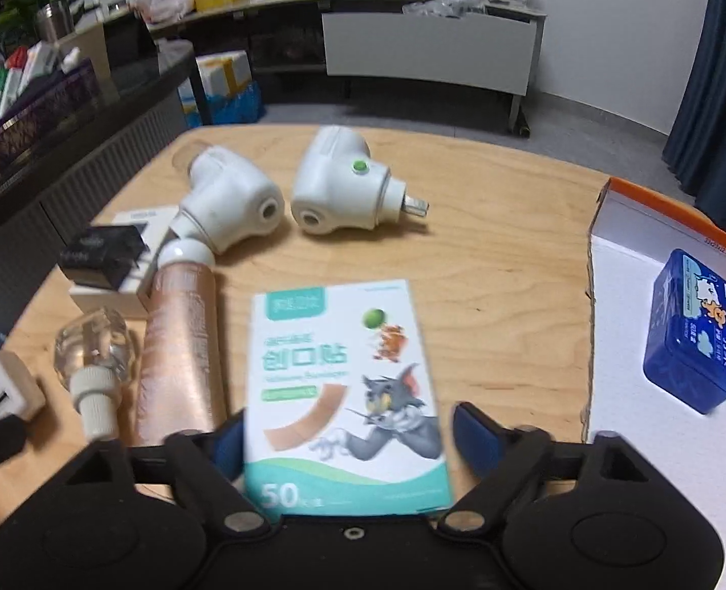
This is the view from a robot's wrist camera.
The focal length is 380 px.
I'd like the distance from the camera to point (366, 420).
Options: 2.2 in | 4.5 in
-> 4.5 in
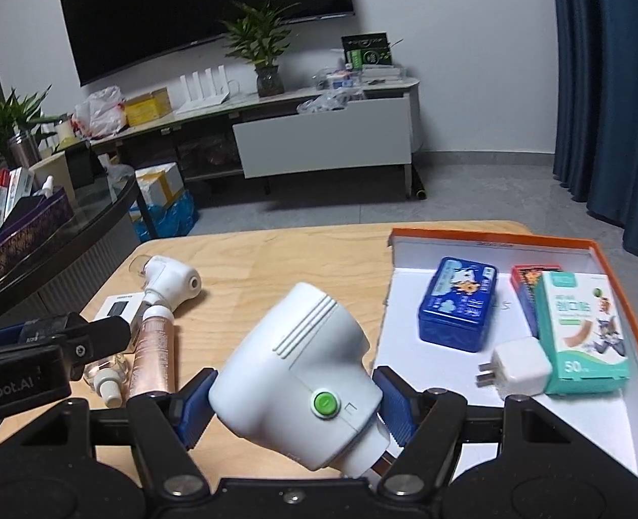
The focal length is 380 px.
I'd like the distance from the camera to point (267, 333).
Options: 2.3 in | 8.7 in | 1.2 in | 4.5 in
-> 4.5 in
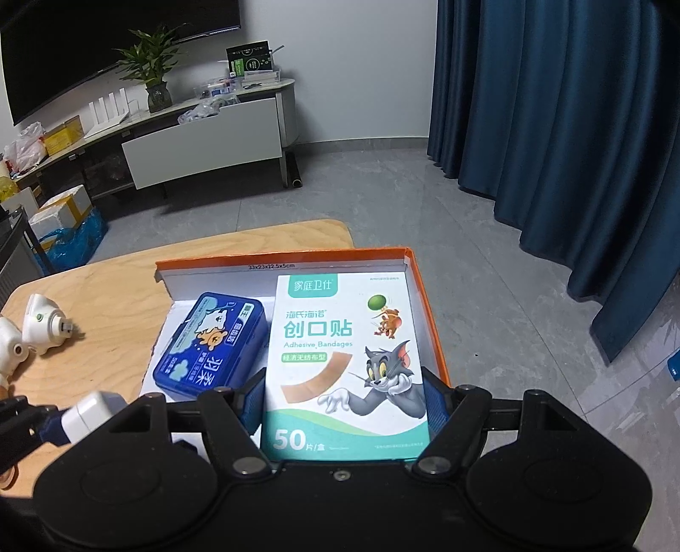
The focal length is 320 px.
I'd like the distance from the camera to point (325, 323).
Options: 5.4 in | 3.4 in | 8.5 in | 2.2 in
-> 5.4 in
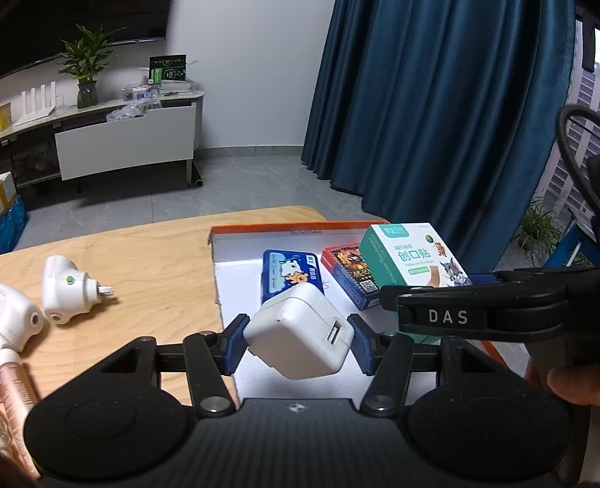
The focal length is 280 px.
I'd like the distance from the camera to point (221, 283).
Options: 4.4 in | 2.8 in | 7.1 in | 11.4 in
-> 11.4 in
